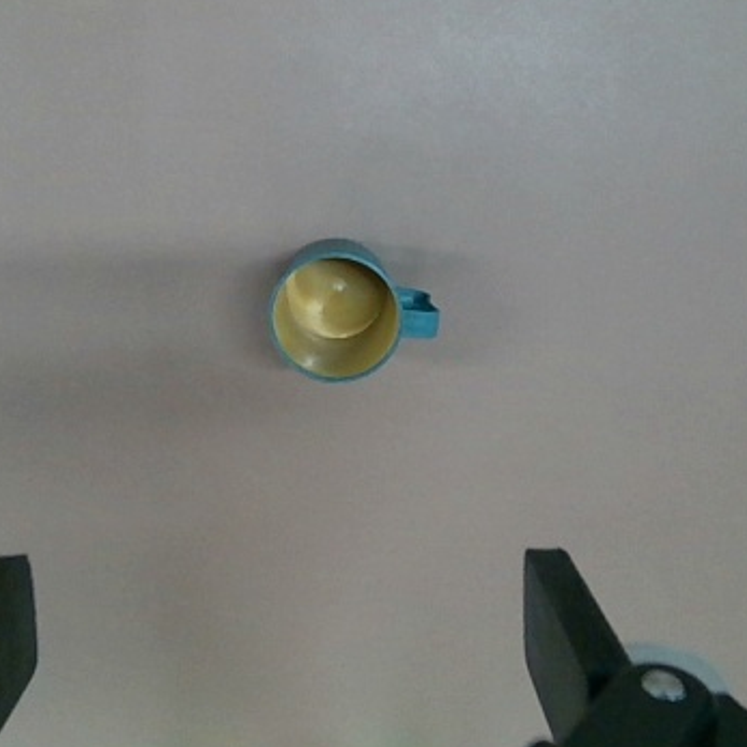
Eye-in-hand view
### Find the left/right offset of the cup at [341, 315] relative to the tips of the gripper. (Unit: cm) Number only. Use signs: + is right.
2.0

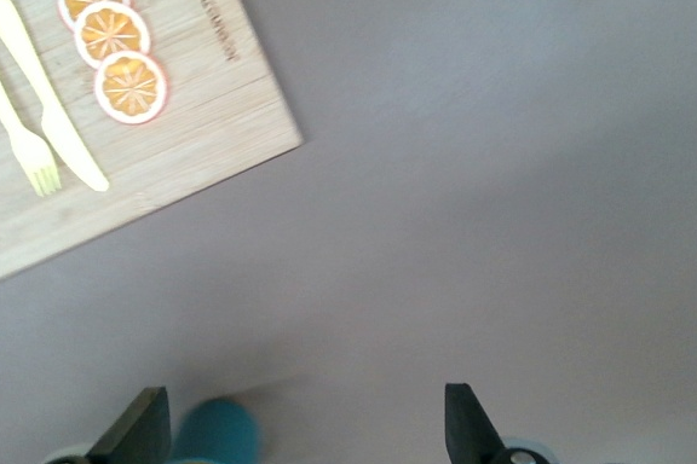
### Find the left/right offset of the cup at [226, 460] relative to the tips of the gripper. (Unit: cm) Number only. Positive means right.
-6.8

